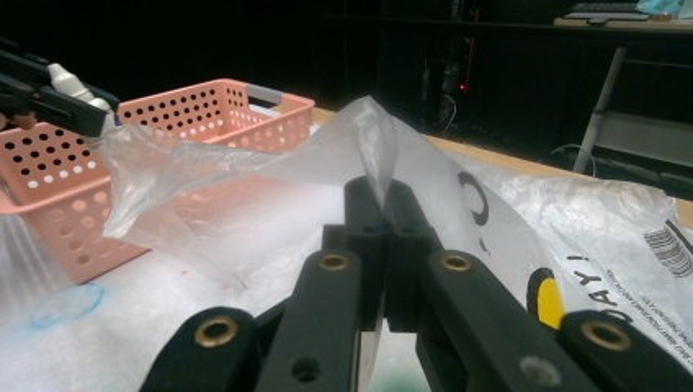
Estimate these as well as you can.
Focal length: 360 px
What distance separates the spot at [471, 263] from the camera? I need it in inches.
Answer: It's 2.8 in away.
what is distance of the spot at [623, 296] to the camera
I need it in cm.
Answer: It's roughly 24.2 cm from the lens.
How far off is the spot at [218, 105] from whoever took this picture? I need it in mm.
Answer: The spot at [218, 105] sits about 532 mm away.
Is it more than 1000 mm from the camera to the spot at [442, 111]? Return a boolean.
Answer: true
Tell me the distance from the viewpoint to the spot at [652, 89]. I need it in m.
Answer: 1.252 m, roughly.
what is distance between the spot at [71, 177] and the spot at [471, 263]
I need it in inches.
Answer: Around 19.7 in, point to point.
